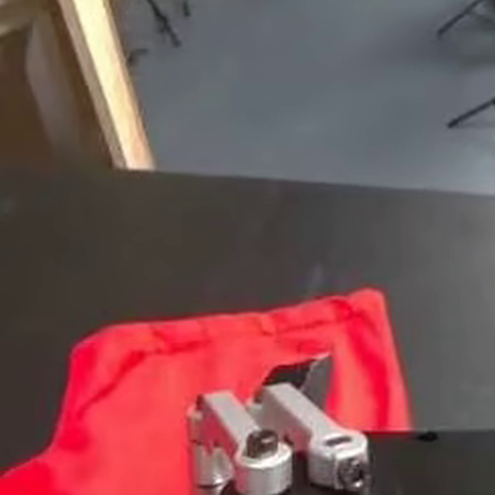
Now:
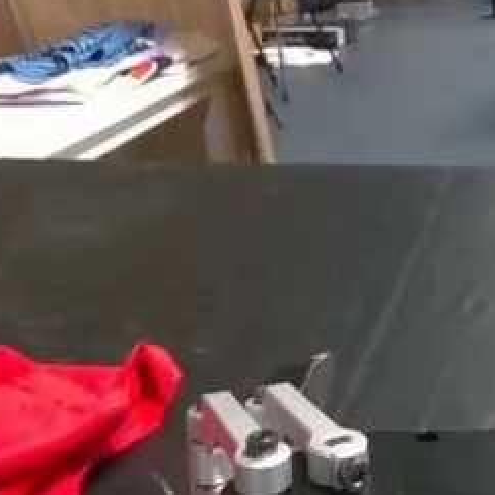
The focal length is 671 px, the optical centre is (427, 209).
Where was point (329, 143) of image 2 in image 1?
[232, 65]
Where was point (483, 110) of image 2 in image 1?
[405, 35]
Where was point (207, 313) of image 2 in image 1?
out of view
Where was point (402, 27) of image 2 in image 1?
out of view
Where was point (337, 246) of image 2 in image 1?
[39, 344]
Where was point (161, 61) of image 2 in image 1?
out of view
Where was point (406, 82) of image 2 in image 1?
out of view
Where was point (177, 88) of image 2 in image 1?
out of view
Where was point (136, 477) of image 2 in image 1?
out of view
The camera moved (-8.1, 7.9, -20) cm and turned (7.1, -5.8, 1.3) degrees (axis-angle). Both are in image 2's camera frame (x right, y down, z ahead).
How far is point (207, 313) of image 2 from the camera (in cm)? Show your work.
In image 1: out of view, so can't triangulate
Estimated depth ≈ 45.1 cm
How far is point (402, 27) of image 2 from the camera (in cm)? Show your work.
In image 1: out of view, so can't triangulate
Estimated depth ≈ 563.4 cm
